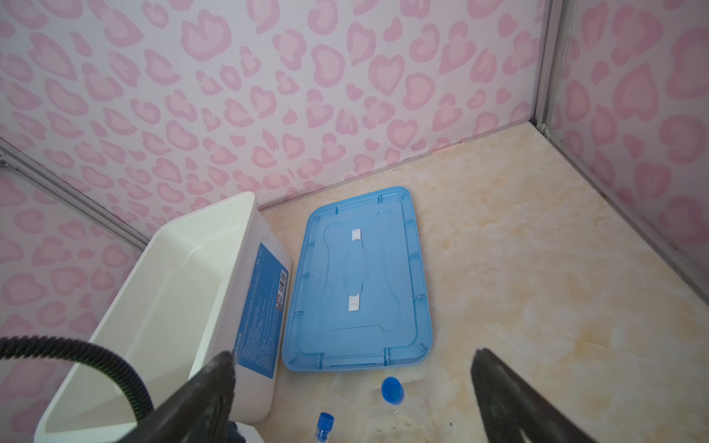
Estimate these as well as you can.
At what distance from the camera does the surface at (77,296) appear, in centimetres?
67.3 cm
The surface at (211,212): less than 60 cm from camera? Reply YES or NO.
YES
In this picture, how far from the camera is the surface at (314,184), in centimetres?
69.4 cm
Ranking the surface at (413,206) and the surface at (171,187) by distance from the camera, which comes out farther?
the surface at (171,187)
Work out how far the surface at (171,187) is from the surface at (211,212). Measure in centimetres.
34.4 cm
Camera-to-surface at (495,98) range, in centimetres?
54.1 cm
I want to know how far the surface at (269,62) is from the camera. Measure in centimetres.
49.5 cm
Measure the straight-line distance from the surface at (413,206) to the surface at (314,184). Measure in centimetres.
31.2 cm
